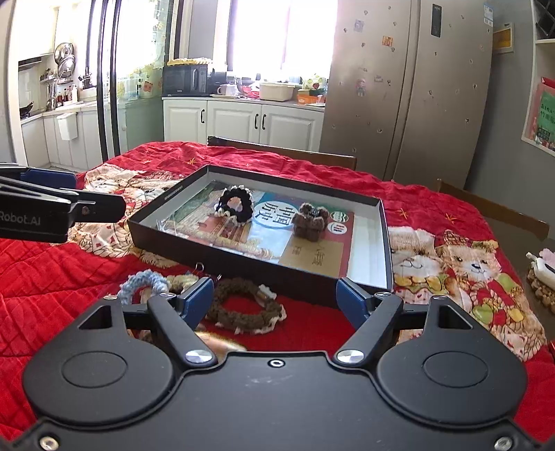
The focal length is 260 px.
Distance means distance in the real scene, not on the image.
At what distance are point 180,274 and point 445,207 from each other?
542 mm

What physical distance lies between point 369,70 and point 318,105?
24.02 inches

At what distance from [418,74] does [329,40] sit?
1023mm

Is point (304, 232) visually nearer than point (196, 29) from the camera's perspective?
Yes

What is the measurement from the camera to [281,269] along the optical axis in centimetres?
24.9

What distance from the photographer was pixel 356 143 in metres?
1.327

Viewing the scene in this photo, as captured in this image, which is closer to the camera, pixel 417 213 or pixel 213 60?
pixel 417 213

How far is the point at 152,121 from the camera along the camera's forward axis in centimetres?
204.0

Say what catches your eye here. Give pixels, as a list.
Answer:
- red quilt (52, 277)

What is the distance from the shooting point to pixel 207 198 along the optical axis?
0.422 m

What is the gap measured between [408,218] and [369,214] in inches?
3.69

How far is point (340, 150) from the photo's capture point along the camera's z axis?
1372 millimetres

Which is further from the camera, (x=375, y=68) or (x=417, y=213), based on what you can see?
(x=375, y=68)

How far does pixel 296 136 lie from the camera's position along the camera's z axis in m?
1.757

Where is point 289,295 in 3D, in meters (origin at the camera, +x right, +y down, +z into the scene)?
(0.014, 0.081, 0.262)

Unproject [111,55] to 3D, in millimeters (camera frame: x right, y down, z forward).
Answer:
(-1168, -1153, 1274)

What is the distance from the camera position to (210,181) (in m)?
0.468

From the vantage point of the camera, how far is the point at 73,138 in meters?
2.084
